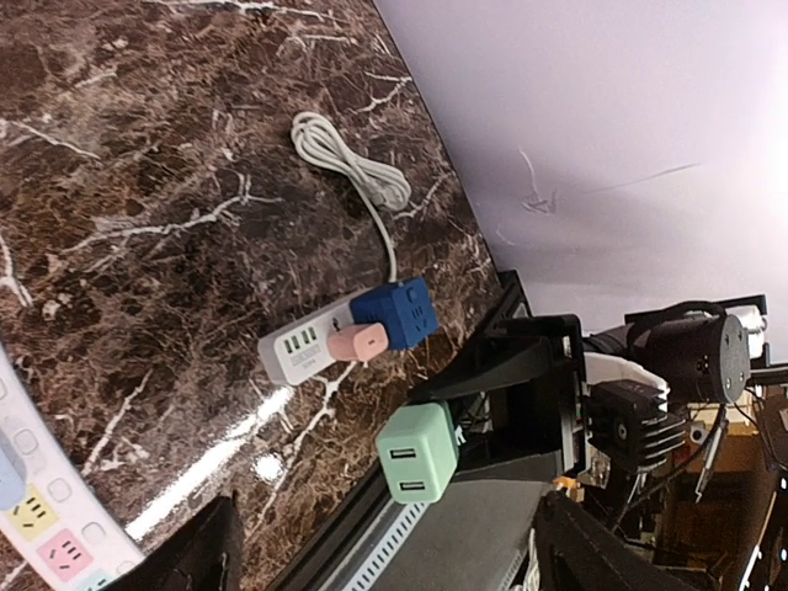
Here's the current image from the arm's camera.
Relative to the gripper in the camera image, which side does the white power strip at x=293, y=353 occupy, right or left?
left

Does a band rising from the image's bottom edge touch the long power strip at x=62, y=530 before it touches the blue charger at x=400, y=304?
yes

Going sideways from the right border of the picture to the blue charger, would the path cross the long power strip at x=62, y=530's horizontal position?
no

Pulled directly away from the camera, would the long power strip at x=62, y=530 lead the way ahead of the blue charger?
no

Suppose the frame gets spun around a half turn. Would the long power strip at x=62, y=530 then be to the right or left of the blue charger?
right

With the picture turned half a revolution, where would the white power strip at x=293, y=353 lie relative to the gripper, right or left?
right

